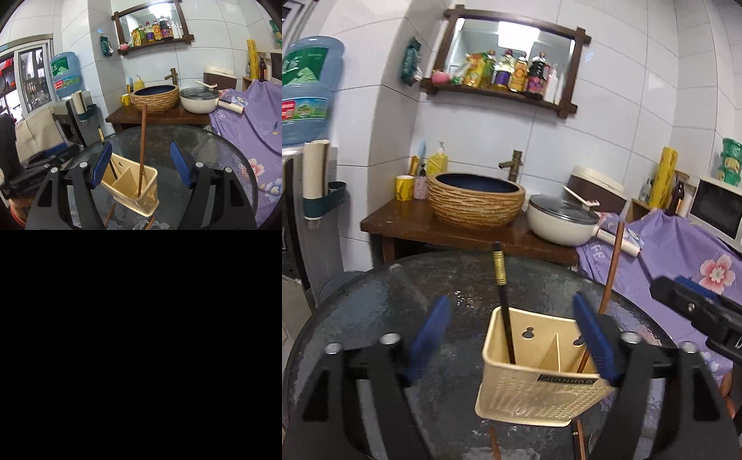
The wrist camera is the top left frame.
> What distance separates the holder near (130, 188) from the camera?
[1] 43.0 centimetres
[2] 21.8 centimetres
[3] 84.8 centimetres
2
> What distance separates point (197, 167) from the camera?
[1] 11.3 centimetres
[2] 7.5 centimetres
2
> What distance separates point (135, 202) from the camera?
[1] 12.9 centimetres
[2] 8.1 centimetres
1
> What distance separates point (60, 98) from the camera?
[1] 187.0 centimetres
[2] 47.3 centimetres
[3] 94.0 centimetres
3
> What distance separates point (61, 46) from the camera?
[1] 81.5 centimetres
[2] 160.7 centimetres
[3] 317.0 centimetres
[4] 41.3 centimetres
1
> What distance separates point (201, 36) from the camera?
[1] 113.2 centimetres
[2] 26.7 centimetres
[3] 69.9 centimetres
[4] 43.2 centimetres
3
